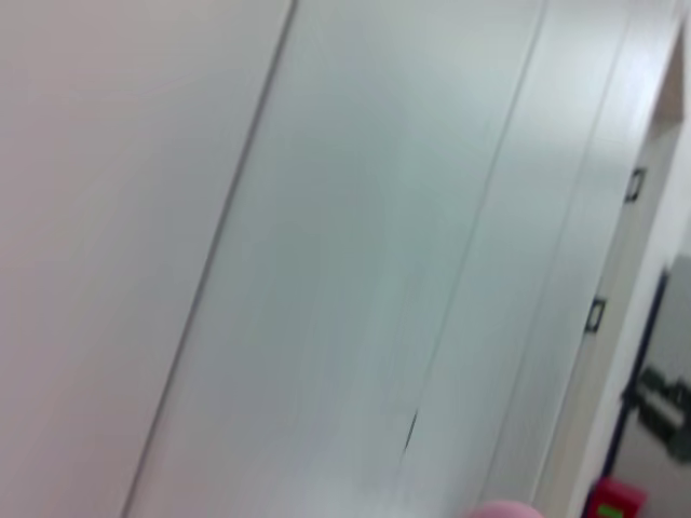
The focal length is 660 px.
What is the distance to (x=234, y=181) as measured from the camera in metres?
0.379

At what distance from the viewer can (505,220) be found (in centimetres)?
73.9

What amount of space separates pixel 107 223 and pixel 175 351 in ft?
0.321

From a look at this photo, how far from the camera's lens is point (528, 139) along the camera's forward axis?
2.362 feet

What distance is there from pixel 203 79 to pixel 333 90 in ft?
0.344

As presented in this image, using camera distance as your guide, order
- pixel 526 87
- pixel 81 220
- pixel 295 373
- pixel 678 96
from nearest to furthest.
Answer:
pixel 81 220 → pixel 295 373 → pixel 526 87 → pixel 678 96

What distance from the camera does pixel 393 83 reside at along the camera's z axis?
1.554 ft

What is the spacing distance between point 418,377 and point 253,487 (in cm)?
24.2

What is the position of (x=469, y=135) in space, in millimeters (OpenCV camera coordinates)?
(118, -115, 596)

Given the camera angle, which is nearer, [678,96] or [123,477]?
[123,477]

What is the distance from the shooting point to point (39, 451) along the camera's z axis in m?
0.331

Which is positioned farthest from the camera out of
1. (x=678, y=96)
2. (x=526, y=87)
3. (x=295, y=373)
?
(x=678, y=96)

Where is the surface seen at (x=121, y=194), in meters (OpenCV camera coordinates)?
(-0.106, -0.033, 0.322)

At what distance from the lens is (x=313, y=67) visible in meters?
0.400

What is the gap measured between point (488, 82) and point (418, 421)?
351mm

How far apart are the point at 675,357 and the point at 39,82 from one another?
2.173 m

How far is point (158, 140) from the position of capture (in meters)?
0.329

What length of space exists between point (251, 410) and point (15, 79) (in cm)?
26.8

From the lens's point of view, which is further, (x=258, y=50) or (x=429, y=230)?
(x=429, y=230)

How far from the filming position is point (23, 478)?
1.068ft

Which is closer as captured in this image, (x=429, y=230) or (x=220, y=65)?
(x=220, y=65)

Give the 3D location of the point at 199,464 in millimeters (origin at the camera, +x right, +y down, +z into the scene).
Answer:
(-89, 131, 425)

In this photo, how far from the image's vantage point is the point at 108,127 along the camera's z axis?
12.01 inches
